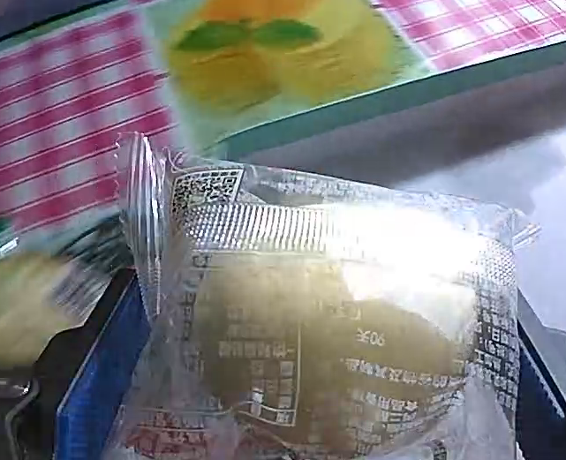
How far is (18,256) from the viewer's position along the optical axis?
0.186 m

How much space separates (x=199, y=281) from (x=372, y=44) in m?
0.191

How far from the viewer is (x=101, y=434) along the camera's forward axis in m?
0.088

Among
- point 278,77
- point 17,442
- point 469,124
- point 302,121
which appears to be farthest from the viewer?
point 278,77

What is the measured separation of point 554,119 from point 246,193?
0.584 ft

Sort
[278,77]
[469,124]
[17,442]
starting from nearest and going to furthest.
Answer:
[17,442] → [469,124] → [278,77]

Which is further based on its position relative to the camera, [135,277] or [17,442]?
[135,277]

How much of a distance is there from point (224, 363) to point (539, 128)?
0.190m

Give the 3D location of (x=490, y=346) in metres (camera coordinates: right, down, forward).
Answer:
(0.039, 0.023, 0.097)

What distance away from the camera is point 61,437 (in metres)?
0.074

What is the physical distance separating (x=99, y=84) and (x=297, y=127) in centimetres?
11.7

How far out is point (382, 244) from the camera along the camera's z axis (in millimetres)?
106

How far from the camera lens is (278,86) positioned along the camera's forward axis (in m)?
0.247

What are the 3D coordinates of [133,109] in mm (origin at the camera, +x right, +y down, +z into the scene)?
(-71, -56, 246)

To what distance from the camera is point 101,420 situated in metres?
0.088

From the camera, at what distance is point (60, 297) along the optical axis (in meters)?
0.177

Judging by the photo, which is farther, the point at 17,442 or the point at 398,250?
the point at 398,250

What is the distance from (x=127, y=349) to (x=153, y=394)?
1.0 cm

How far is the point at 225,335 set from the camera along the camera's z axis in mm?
102

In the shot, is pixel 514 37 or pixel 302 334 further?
pixel 514 37

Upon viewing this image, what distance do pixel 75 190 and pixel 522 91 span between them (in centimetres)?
20.4

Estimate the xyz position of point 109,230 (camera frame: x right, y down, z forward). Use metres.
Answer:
(-0.072, 0.002, 0.217)

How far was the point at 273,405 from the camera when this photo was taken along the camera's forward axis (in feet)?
0.324
